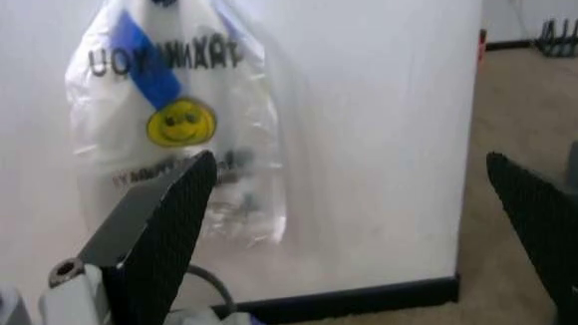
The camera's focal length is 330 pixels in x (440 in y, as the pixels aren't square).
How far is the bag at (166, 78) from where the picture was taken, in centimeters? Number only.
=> 50.9
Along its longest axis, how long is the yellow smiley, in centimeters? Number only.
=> 10.2
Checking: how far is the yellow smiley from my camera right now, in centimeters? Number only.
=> 53.4
